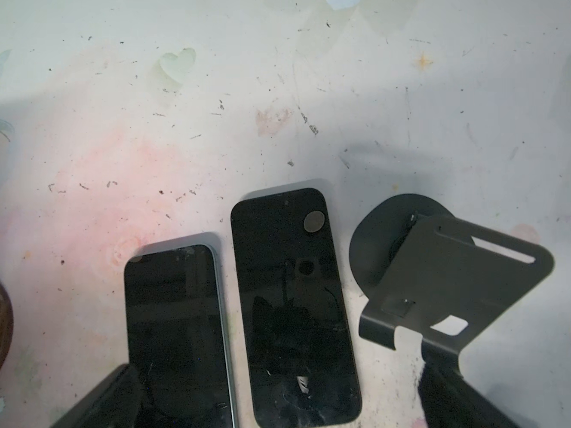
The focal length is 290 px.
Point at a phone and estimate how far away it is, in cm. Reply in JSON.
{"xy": [297, 333], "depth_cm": 20.0}
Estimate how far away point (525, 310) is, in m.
0.194
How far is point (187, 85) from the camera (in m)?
0.256
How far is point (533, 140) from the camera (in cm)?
21.6
